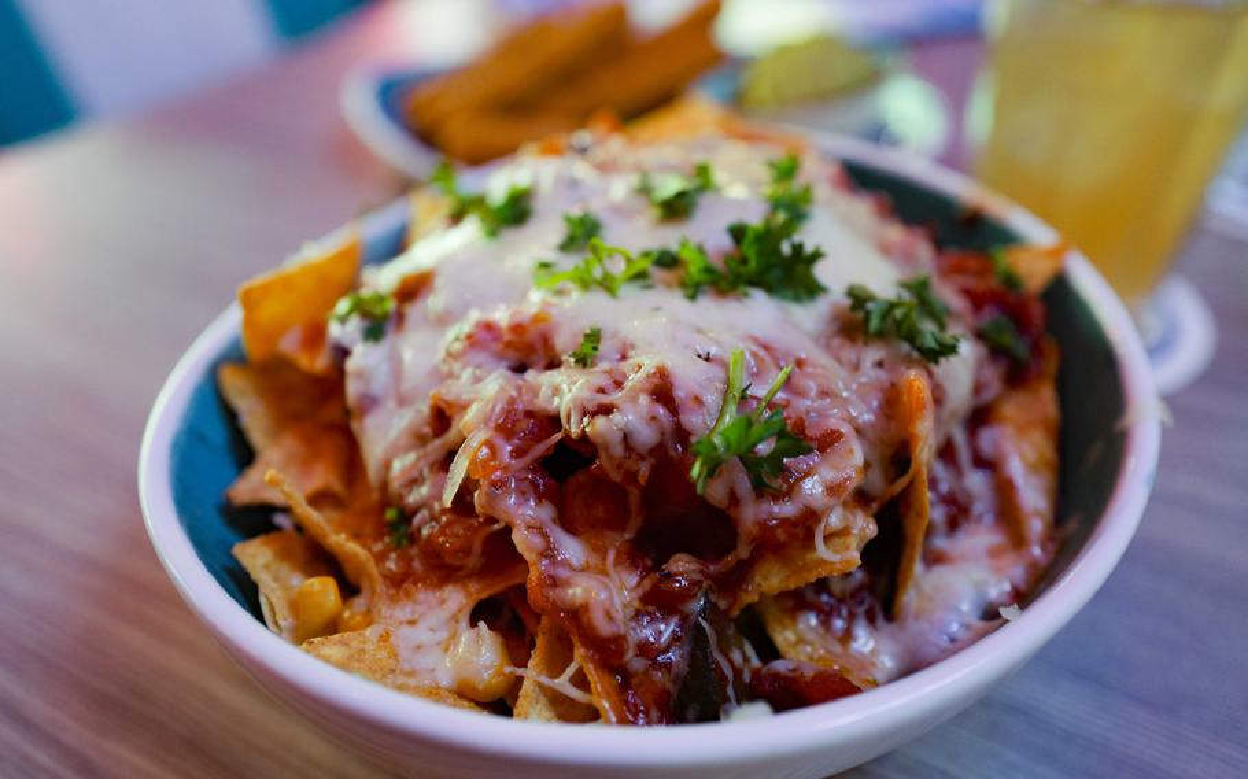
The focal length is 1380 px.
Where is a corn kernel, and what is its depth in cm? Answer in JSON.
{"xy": [480, 665], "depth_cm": 22.4}
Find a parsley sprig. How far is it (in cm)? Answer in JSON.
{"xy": [746, 434], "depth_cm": 21.3}
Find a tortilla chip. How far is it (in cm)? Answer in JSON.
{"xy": [915, 480], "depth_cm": 23.2}
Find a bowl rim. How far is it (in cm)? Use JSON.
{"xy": [708, 735], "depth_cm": 19.1}
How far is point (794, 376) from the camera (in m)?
0.233
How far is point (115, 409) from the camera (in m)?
0.341
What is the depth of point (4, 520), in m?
0.300
